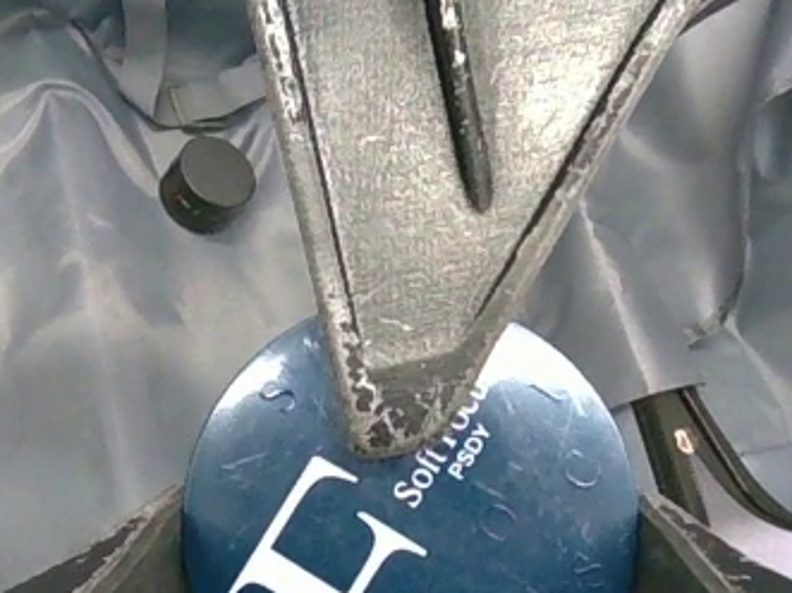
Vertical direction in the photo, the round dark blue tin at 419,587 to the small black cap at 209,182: up.
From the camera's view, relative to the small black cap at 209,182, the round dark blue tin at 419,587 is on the right.
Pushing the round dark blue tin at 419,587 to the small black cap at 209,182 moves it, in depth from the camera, farther
